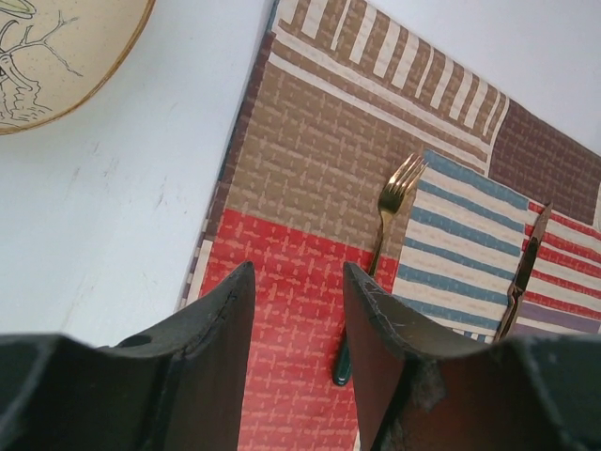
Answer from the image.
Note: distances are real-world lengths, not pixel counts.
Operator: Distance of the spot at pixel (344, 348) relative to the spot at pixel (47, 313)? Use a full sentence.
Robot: The spot at pixel (344, 348) lies at a distance from the spot at pixel (47, 313) of about 20.1 cm.
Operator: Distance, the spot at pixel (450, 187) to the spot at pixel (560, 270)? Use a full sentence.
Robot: Taking depth into account, the spot at pixel (450, 187) and the spot at pixel (560, 270) are 18.9 cm apart.
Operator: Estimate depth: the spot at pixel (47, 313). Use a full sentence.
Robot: Relative to the camera, the spot at pixel (47, 313) sits at a depth of 20.8 cm.
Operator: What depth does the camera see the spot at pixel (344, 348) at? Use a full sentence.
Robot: The spot at pixel (344, 348) has a depth from the camera of 28.7 cm.
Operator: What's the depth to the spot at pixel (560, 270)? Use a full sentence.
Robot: The spot at pixel (560, 270) lies at roughly 40.6 cm from the camera.
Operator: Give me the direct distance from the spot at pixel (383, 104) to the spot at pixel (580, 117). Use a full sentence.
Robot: The distance from the spot at pixel (383, 104) to the spot at pixel (580, 117) is 27.9 cm.
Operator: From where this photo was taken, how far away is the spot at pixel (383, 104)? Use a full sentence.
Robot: The depth of the spot at pixel (383, 104) is 30.5 cm.
